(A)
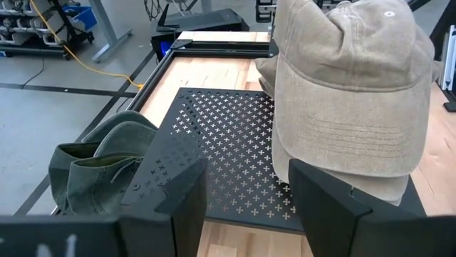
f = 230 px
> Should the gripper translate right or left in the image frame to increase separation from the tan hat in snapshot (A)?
left
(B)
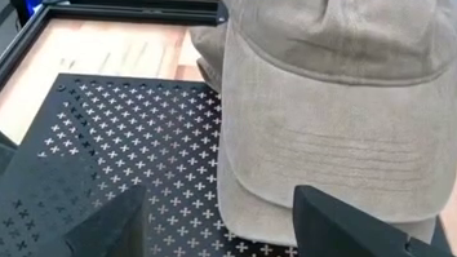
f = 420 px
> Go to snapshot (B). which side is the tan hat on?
right
